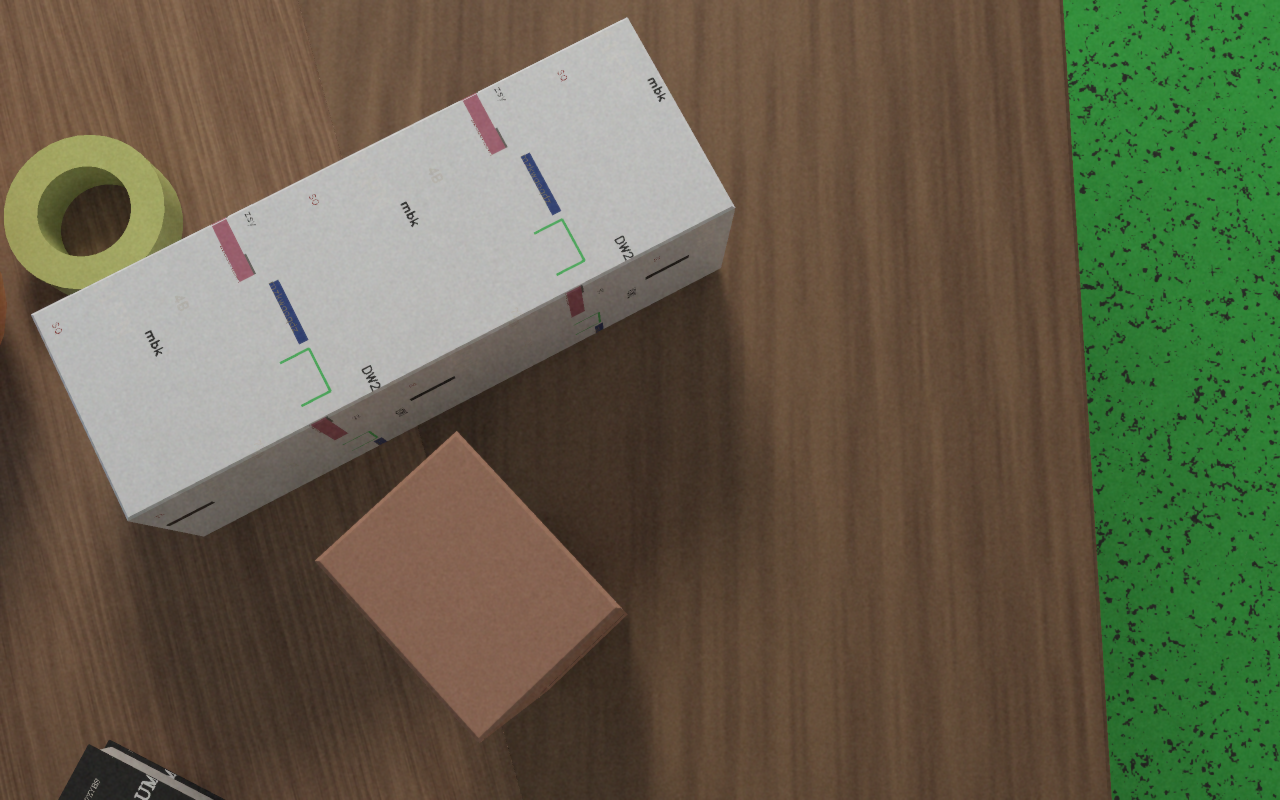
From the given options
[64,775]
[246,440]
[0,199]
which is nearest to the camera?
[246,440]

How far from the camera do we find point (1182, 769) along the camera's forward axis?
3.860 ft

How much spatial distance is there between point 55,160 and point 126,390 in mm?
114

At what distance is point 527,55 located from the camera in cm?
48.4

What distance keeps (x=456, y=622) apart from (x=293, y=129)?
0.920 feet

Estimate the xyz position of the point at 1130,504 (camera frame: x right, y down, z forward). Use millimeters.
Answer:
(449, 96, 1216)

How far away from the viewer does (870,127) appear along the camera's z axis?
479mm

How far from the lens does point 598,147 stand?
403mm

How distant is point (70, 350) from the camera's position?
393 millimetres

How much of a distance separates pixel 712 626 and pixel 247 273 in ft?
0.623

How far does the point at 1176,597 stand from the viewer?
1.202 metres

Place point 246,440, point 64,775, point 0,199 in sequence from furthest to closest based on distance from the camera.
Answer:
point 0,199, point 64,775, point 246,440

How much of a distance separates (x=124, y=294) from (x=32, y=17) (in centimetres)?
15.6

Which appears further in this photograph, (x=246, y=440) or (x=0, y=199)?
(x=0, y=199)

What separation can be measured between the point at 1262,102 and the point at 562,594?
1.241 metres

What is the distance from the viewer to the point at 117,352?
0.393m

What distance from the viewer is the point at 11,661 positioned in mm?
447

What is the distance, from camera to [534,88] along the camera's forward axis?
40.7 cm

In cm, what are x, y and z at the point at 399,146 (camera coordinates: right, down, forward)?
(-7.3, -7.7, 40.3)

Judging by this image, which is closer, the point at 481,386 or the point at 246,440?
the point at 246,440

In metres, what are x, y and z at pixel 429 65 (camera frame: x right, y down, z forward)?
(-0.077, -0.122, 0.483)

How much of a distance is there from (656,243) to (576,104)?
0.165 ft
